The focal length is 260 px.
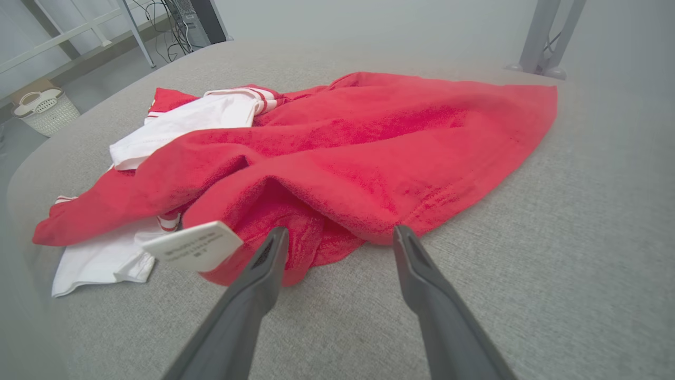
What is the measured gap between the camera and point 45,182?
0.31 meters

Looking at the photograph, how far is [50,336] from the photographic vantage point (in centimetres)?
19.0

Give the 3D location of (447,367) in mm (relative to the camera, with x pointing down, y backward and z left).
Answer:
(37, -61, -27)

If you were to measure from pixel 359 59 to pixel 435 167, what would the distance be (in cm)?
26.6

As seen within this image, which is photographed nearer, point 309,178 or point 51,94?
point 309,178

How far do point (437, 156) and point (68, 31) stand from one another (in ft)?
8.08

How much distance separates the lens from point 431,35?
575mm

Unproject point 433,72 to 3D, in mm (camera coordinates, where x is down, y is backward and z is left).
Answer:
(-159, -298, -113)

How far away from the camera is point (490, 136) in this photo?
0.18 m

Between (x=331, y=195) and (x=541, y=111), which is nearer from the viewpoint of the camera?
(x=331, y=195)

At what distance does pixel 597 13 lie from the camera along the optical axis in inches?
15.92

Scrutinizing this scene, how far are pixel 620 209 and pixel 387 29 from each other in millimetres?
645

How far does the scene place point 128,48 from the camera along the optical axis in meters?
1.85

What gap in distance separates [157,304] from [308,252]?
0.377 feet

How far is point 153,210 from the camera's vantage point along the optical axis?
17.3 centimetres

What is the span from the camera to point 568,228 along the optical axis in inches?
5.85

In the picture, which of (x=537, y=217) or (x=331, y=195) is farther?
(x=537, y=217)
